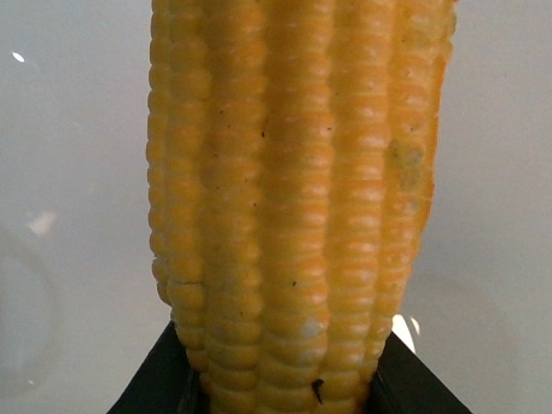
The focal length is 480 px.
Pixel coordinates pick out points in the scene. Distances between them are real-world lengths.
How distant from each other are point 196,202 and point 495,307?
0.182 meters

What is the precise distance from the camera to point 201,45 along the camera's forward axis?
0.214 ft

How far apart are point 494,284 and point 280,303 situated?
0.567ft

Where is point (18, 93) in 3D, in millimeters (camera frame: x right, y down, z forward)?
(-131, -58, 232)

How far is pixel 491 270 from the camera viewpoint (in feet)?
0.695

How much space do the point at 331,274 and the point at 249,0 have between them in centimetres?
3.9

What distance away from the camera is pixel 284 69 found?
6.4 cm

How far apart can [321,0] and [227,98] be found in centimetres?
1.8

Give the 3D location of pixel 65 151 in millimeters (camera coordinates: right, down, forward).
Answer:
(-104, -27, 229)

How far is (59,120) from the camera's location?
230mm

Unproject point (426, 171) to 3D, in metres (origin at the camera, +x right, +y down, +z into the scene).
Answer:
(0.022, -0.005, 0.072)

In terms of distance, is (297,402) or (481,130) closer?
(297,402)

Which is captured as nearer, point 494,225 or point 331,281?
point 331,281

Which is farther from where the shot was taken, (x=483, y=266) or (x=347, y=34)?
(x=483, y=266)

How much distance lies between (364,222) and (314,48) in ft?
0.080

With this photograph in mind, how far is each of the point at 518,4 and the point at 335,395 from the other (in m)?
0.210

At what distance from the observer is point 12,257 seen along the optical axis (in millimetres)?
229

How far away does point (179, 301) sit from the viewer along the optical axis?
0.232 ft

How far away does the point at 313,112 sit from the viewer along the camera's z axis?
0.210 feet

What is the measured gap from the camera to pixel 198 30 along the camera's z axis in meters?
0.065

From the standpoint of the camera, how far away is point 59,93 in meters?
0.231
